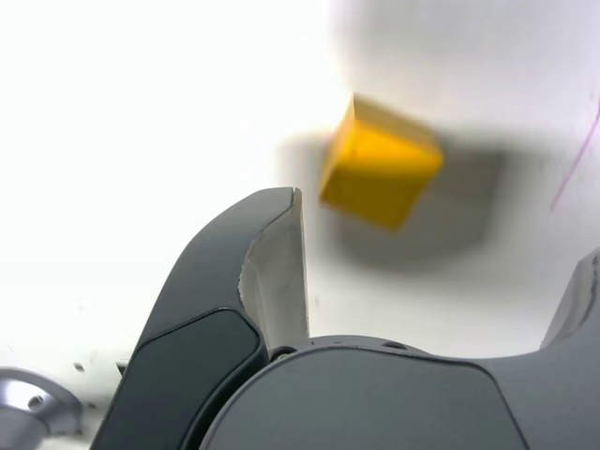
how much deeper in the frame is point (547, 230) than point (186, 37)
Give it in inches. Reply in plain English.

The depth of point (547, 230) exceeds that of point (186, 37) by 1.3 inches.

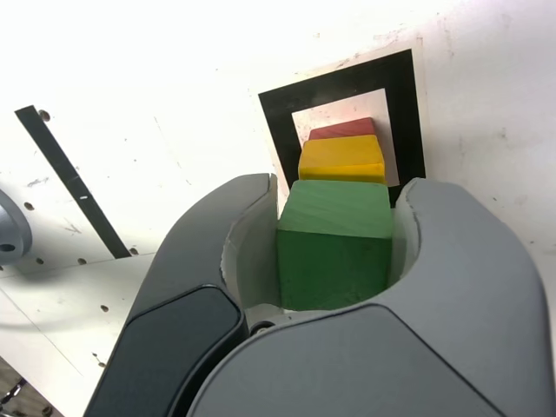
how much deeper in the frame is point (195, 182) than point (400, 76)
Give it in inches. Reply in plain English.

The depth of point (195, 182) exceeds that of point (400, 76) by 2.5 inches.

